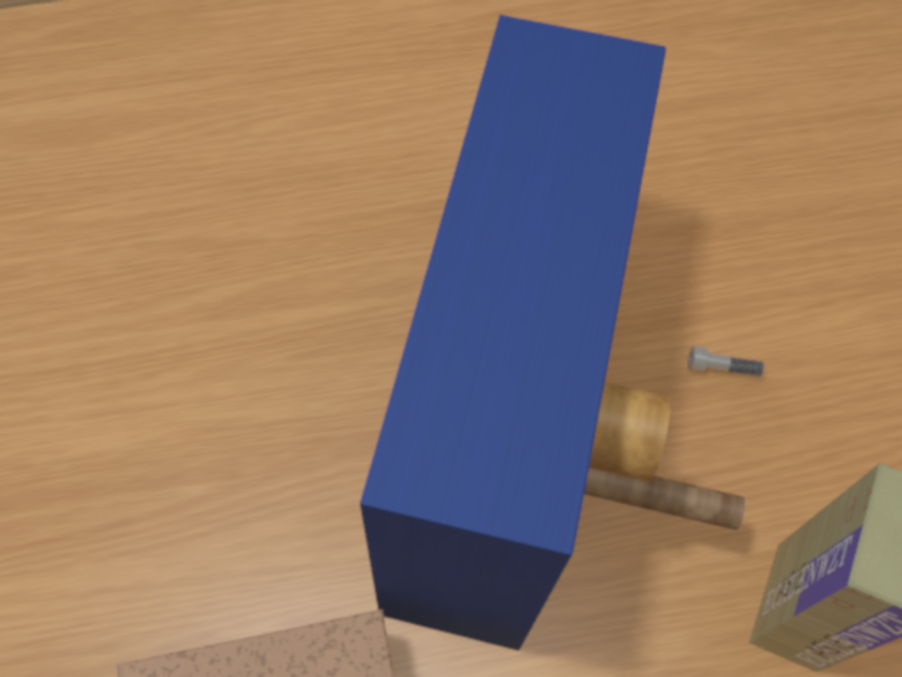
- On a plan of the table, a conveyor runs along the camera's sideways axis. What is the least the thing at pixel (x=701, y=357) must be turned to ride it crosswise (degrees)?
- ~84°
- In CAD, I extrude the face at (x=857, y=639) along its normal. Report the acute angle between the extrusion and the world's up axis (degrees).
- ~90°
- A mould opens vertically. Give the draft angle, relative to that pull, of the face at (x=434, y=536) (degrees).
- ~0°
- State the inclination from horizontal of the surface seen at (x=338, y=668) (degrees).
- ~0°
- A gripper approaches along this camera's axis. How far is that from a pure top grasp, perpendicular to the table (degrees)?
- ~27°
